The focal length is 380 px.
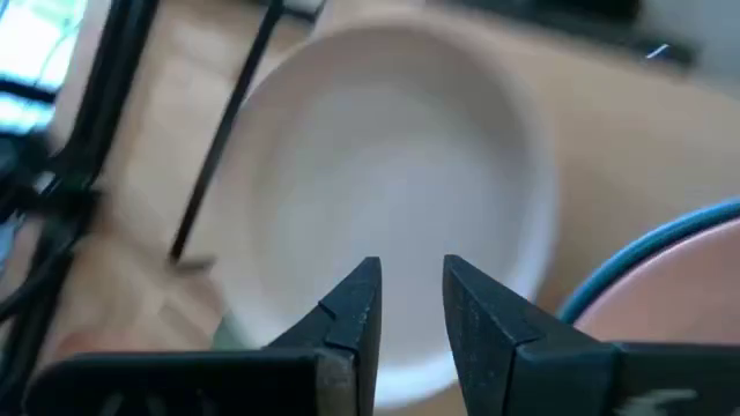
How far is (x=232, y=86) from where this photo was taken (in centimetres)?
46.2

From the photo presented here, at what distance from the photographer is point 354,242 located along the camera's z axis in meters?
0.212

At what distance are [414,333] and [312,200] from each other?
0.315 ft

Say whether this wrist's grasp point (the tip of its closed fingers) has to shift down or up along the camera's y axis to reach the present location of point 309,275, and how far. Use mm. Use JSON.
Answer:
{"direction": "down", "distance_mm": 21}

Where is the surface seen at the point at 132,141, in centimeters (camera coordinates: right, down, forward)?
(-35.9, -9.9, 54.2)

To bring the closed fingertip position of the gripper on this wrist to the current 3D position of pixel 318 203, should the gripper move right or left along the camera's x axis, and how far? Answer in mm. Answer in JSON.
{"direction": "left", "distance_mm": 46}

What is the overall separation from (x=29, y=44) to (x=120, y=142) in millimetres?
329

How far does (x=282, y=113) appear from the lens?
22.2 cm

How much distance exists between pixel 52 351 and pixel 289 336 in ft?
2.542

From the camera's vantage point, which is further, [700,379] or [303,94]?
[303,94]

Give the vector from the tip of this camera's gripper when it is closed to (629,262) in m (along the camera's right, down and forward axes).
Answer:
(0.075, 0.000, 0.017)

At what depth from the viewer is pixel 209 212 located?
222 millimetres

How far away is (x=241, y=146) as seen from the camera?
0.218m

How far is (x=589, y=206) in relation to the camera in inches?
6.35

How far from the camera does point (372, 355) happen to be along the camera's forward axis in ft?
0.253

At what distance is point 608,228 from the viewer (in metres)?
0.158

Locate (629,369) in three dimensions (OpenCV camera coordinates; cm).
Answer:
(2.6, 1.6, 3.8)

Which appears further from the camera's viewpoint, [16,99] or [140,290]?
[16,99]

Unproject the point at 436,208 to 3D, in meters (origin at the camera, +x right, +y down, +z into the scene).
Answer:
(0.030, 0.000, 0.192)

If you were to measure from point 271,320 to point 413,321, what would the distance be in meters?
0.083

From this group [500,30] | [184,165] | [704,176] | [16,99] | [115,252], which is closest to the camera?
[704,176]

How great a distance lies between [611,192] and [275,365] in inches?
6.53

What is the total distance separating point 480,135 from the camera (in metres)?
0.180

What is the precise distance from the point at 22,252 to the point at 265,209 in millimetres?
702

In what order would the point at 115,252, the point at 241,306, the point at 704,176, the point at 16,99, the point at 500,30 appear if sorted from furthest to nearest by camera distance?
1. the point at 16,99
2. the point at 115,252
3. the point at 241,306
4. the point at 500,30
5. the point at 704,176

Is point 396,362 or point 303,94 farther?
point 303,94

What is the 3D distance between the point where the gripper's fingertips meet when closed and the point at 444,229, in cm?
8.4
